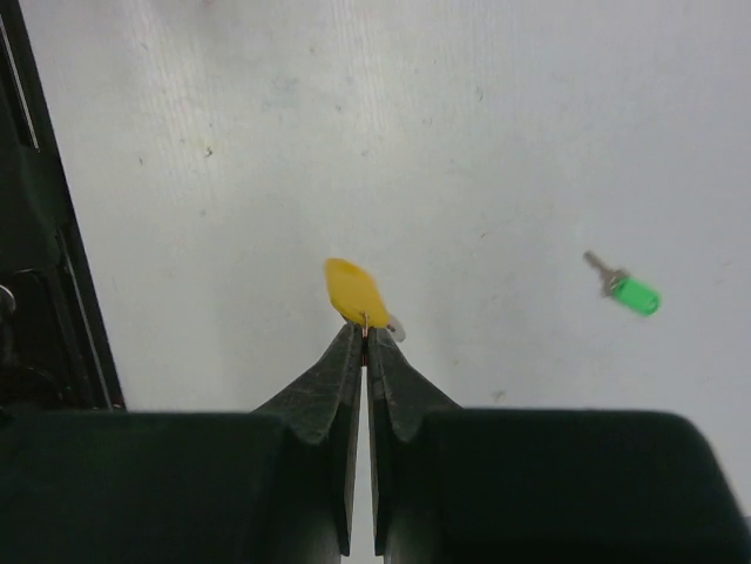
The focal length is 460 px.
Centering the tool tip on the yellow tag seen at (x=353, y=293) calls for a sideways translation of 0.3cm left.
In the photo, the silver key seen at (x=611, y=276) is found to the right of the gripper.
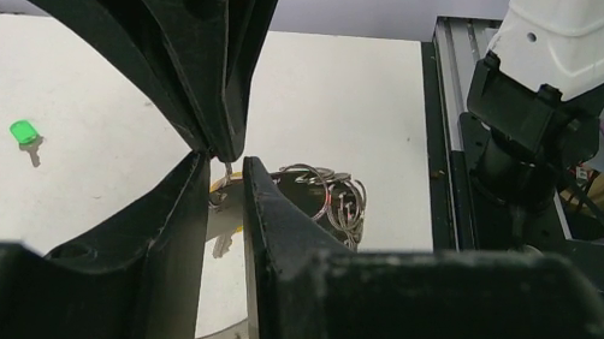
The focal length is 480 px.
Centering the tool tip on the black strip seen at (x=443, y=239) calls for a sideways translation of 17.8cm right.
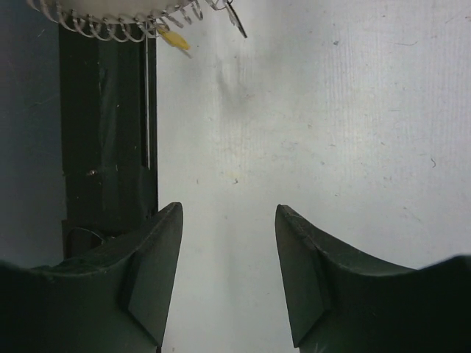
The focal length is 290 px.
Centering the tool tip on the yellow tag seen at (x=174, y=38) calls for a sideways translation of 7.4cm left.
